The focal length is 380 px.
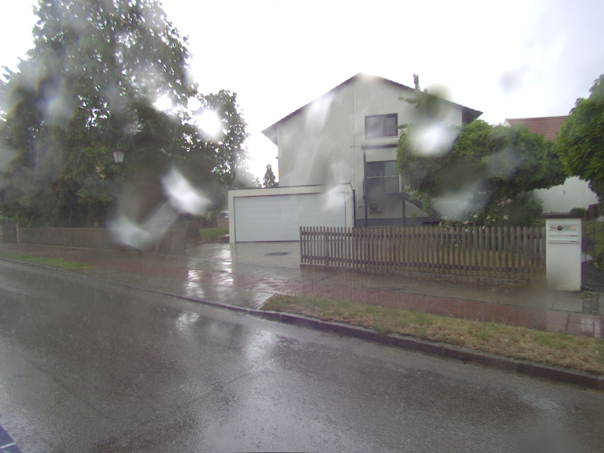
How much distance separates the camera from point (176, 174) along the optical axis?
2016cm

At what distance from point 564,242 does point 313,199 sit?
11813 mm

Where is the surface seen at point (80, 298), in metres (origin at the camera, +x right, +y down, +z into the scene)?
(-13.54, 4.27, 22.21)

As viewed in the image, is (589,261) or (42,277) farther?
(42,277)

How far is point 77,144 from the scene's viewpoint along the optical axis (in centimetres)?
1710

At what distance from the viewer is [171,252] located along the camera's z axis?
14.0 meters

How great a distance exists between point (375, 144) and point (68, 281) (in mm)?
18286

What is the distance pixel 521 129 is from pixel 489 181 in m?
1.56

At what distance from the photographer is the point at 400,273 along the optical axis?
344 inches

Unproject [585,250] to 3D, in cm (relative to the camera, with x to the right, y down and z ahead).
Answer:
(486, 40, 686)

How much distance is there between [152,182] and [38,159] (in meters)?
6.30

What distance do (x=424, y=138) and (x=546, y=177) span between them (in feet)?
27.4

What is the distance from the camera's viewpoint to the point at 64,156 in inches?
732

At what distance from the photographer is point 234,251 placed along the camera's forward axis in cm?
1845

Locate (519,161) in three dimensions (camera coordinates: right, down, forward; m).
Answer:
(6.13, -1.80, 11.12)

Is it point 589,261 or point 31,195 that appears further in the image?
point 31,195

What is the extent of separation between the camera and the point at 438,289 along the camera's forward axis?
8.09 meters

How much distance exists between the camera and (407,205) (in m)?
23.1

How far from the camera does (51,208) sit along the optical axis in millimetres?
22048

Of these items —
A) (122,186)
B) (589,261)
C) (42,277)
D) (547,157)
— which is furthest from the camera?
(122,186)

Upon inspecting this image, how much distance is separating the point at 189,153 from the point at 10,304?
15.5 metres

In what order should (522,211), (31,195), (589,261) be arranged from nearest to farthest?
(589,261)
(522,211)
(31,195)

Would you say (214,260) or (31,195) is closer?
(214,260)
